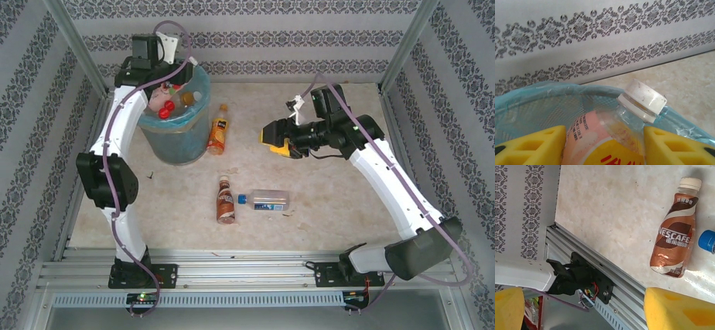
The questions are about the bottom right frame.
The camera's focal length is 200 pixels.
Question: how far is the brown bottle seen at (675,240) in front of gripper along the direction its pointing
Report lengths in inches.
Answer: Something like 8.1 in.

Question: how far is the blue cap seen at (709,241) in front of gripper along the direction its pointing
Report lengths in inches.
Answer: Something like 7.0 in.

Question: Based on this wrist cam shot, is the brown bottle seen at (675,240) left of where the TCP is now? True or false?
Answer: False.

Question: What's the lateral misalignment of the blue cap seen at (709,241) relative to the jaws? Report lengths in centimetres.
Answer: It's 18.3 cm right.

